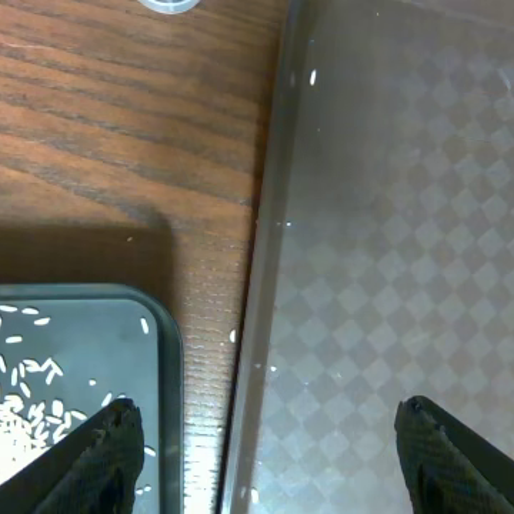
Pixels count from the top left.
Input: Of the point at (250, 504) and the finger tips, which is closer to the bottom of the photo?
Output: the point at (250, 504)
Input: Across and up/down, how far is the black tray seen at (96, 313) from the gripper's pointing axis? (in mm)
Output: left by 73 millimetres, then down by 37 millimetres
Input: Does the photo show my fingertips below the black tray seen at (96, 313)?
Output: yes
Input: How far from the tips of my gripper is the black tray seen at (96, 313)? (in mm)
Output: 127 millimetres
